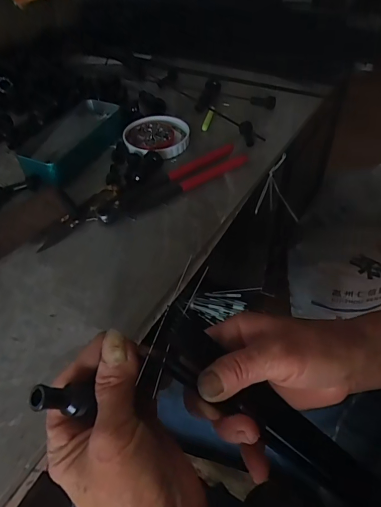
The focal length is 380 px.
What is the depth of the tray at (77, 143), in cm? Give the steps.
Edge pixels: (26, 177), (121, 107)
Real span ≈ 15.5 cm
Span in the image = √((121 − 26)² + (177 − 107)²) = 118 px
Depth = focal length × real span ÷ span in the image = 380 × 15.5 ÷ 118 = 49.9 cm
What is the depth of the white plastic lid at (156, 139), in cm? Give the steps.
Edge pixels: (124, 129), (189, 142)
Real span ≈ 9.2 cm
Span in the image = √((189 − 124)² + (142 − 129)²) = 66 px
Depth = focal length × real span ÷ span in the image = 380 × 9.2 ÷ 66 = 53.0 cm
